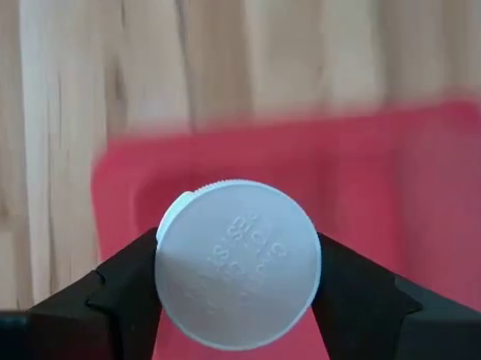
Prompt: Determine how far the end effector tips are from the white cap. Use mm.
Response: The white cap is 21 millimeters away.

